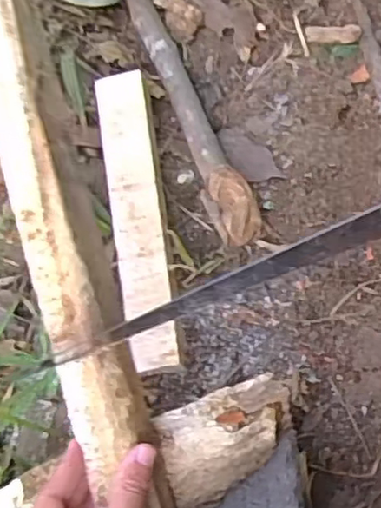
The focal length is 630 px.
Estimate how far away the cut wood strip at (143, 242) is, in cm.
56.5
